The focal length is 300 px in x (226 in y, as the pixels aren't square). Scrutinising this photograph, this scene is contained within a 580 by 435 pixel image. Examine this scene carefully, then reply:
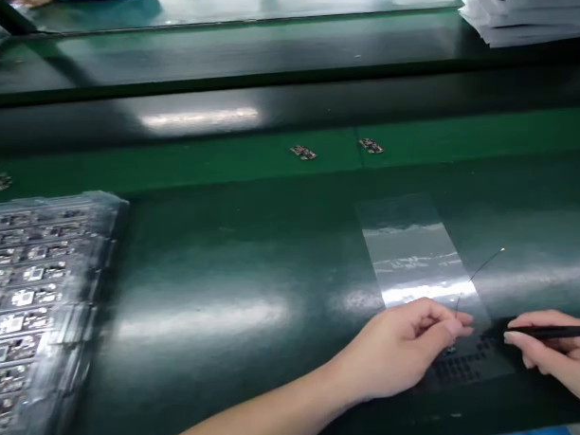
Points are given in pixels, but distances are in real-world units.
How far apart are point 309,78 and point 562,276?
0.64m

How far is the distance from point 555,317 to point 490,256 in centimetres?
10.7

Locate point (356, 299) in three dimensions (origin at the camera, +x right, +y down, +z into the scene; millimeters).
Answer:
(78, 122, 352)

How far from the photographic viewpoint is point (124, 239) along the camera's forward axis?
0.47 m

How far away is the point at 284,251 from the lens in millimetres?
409

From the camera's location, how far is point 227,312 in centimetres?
38.7

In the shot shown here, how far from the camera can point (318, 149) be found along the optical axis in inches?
19.12

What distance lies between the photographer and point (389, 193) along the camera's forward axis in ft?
1.33

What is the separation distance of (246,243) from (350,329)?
0.612 ft

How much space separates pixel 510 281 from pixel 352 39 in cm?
73.2

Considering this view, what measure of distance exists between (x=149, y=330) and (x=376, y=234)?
0.939ft

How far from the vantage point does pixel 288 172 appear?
46.4 centimetres

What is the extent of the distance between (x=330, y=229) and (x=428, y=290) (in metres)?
0.15

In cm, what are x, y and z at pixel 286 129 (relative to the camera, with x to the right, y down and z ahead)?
(-0.5, -20.4, 52.5)

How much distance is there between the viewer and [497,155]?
15.43 inches

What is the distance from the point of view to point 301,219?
1.382 feet

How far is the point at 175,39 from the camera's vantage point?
0.77 metres

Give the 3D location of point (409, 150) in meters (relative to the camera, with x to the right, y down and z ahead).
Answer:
(0.187, -0.138, 0.436)
